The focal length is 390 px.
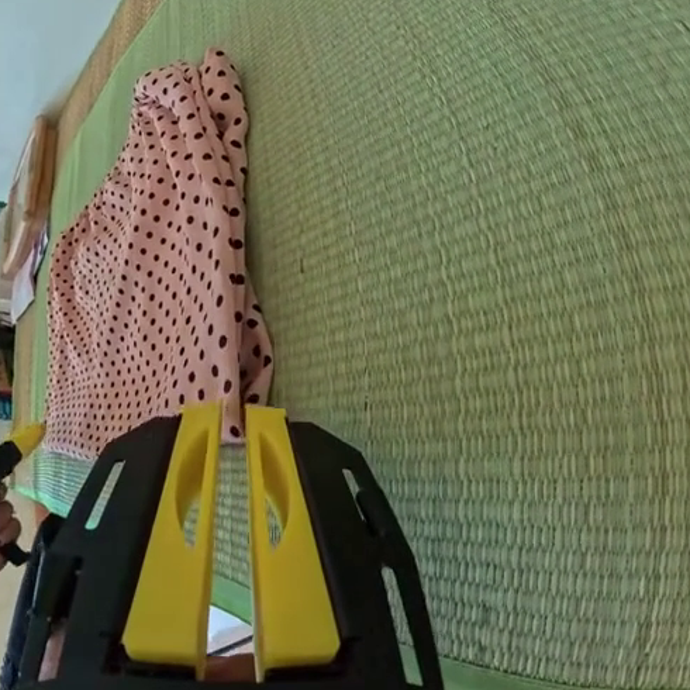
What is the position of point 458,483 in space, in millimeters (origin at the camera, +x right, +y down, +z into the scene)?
(49, 55, 158)

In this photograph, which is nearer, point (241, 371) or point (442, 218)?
point (442, 218)

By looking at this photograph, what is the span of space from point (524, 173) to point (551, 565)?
0.156 m

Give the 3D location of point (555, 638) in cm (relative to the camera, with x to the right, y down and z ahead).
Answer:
(8.9, 10.3, 11.6)

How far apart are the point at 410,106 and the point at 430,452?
7.06 inches

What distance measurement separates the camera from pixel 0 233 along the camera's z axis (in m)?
0.964

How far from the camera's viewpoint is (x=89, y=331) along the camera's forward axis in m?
0.467

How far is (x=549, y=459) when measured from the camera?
139 mm

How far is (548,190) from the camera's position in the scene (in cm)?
15.7

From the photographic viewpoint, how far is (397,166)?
0.672 ft

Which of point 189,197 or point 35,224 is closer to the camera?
point 189,197

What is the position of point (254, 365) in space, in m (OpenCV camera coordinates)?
(-0.055, 0.012, 0.238)

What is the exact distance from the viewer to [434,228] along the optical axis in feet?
0.615

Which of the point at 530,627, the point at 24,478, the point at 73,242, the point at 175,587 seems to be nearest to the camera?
the point at 175,587

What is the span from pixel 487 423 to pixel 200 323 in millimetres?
189

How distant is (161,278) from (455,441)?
0.294 m

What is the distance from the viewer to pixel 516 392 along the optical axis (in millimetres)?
153

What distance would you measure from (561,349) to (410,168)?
11.5cm

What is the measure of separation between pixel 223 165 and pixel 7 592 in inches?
140.65

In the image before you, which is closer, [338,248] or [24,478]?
[338,248]

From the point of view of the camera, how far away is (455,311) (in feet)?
0.576

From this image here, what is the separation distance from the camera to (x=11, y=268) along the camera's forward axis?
888 millimetres

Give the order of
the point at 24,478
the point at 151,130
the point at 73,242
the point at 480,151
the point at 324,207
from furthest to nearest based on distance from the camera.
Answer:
1. the point at 24,478
2. the point at 73,242
3. the point at 151,130
4. the point at 324,207
5. the point at 480,151
